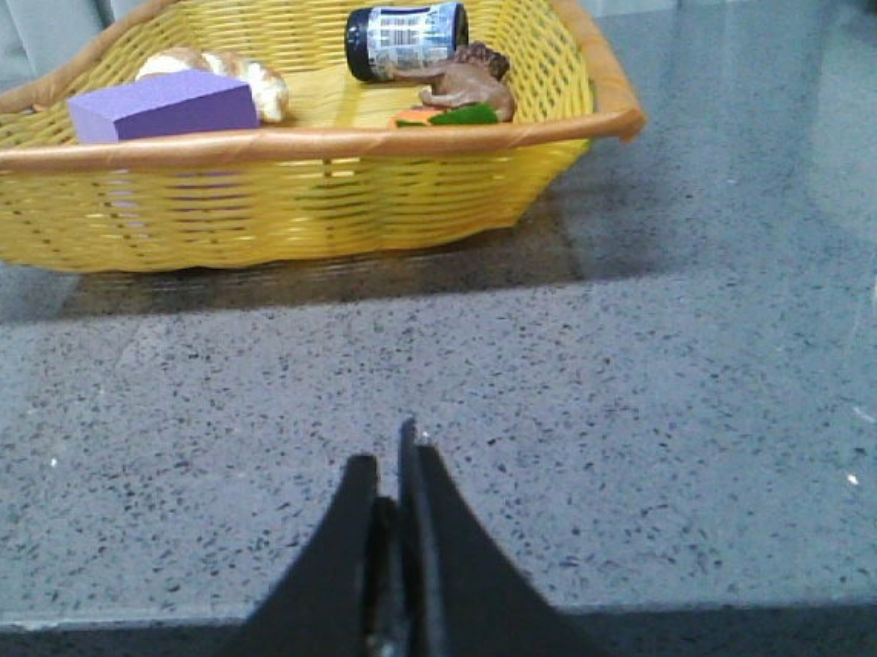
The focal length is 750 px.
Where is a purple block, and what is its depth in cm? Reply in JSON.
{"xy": [186, 102], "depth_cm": 30.3}
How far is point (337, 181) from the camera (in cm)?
26.8
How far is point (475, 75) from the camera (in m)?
0.435
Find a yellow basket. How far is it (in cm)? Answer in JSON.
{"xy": [329, 183], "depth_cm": 26.9}
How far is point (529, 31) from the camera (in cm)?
45.2
